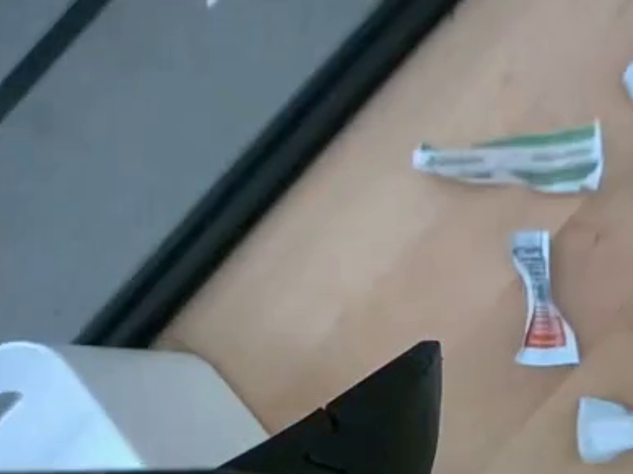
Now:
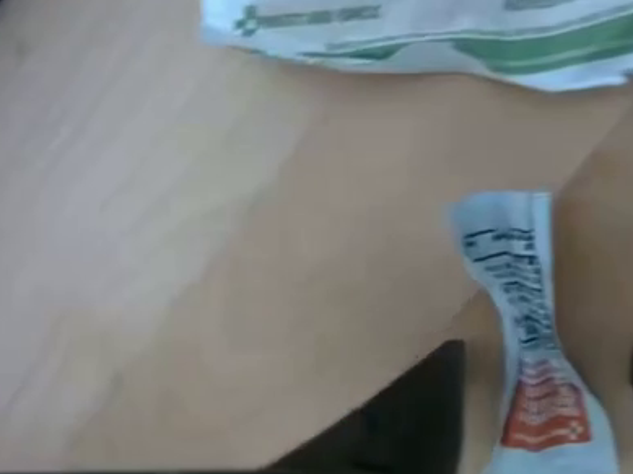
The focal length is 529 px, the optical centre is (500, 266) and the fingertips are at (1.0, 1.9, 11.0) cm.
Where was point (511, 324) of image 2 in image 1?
[531, 289]
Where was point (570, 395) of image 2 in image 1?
[557, 323]
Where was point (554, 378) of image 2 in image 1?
[549, 315]
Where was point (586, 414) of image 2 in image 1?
[564, 332]
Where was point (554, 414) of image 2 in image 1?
[549, 332]
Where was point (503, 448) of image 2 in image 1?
[526, 347]
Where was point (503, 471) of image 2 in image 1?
[526, 358]
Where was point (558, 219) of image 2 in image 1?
[553, 245]
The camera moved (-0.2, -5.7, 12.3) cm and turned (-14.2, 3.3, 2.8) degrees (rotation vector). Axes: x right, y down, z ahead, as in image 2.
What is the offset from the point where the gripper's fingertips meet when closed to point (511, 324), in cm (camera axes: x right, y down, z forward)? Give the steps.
Match in image 1: (531, 289)
Lens distortion: small
With the camera's turn undone = (531, 289) rotated by (14.2, -3.3, -2.8) degrees = (499, 156)
Shift in y = 156 − 324 = -168 px
Pixels from centre = 156 − 266 = -110 px
Depth = (focal length × move down − pixels from centre × move ahead) ÷ shift = (529 × (-5.7) − (-110) × 12.3) ÷ (-168) = (-3015.3 − (-1353)) ÷ (-168) = -1662.3 ÷ (-168) = 9.9 cm
Right of the camera = (x − centre x) × depth ÷ focal length = (511 − 500) × 9.9 ÷ 529 = 0.2 cm
Down from the camera = (y − centre y) × depth ÷ focal length = (324 − 266) × 9.9 ÷ 529 = 1.1 cm
Offset = (right, down, depth) − fingertips = (0.2, 1.1, 9.9) − (1.0, 1.9, 11.0) = (-0.8, -0.8, -1.1) cm
Between the fingers? maybe
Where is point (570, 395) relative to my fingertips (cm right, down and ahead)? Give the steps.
Match in image 1: (557, 323)
Lens distortion: small
With the camera's turn undone = (557, 323) rotated by (14.2, -3.3, -2.8) degrees = (526, 189)
Shift in y = 189 − 395 = -206 px
Pixels from centre = 189 − 266 = -77 px
Depth = (focal length × move down − pixels from centre × move ahead) ÷ shift = (529 × (-5.7) − (-77) × 12.3) ÷ (-206) = (-3015.3 − (-947.1)) ÷ (-206) = -2068.2 ÷ (-206) = 10.0 cm
Right of the camera = (x − centre x) × depth ÷ focal length = (570 − 500) × 10.0 ÷ 529 = 1.3 cm
Down from the camera = (y − centre y) × depth ÷ focal length = (395 − 266) × 10.0 ÷ 529 = 2.4 cm
Offset = (right, down, depth) − fingertips = (1.3, 2.4, 10.0) − (1.0, 1.9, 11.0) = (0.3, 0.5, -1.0) cm
Between the fingers? yes
